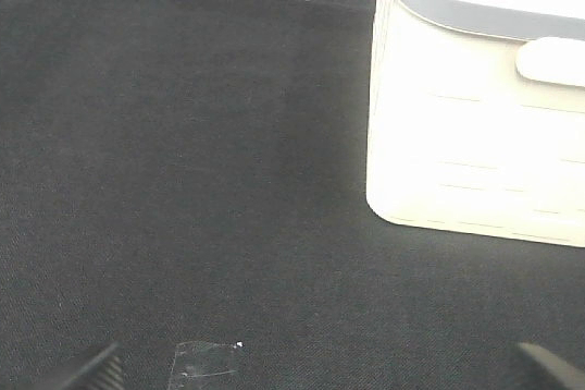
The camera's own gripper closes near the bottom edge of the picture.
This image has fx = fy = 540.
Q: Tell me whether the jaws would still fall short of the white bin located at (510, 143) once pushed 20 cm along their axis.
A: yes
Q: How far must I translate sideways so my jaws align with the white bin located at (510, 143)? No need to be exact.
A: From here, 14 cm to the right.
